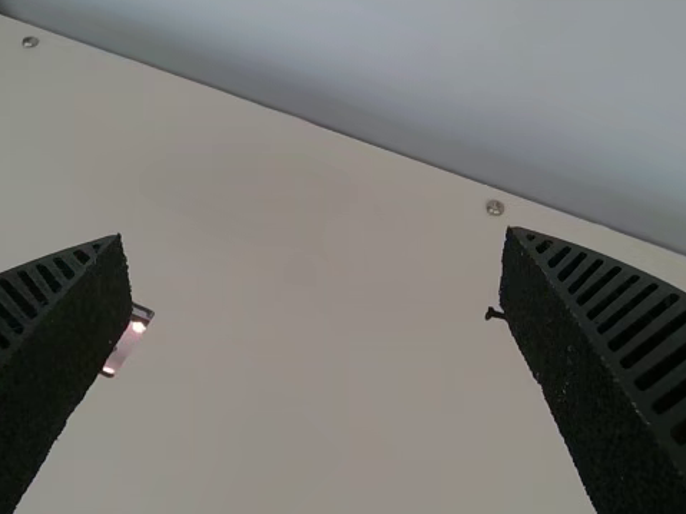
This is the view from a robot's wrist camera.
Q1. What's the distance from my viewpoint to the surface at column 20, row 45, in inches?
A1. Roughly 20.3 inches.

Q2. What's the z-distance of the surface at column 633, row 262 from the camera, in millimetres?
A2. That's 414 millimetres.

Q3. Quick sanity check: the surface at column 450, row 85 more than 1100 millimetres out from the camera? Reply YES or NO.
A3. NO

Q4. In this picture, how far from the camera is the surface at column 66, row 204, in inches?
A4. Its depth is about 17.0 inches.

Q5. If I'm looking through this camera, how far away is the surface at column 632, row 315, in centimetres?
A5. The camera is 8.6 centimetres from the surface at column 632, row 315.

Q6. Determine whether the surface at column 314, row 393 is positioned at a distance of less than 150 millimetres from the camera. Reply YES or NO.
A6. NO

